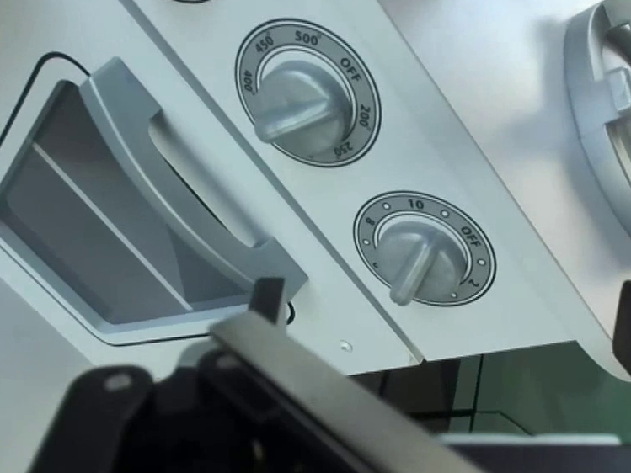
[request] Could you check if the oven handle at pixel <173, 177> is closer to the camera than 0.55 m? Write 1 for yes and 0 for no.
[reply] 1
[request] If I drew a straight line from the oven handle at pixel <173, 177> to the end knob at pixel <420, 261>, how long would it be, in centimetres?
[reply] 10.6 cm
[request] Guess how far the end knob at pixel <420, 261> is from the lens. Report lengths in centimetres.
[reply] 22.8 cm
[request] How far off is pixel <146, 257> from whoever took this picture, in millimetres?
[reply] 368 mm
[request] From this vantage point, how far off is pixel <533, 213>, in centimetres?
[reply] 20.7 cm
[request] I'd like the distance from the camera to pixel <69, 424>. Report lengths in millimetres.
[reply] 92 mm
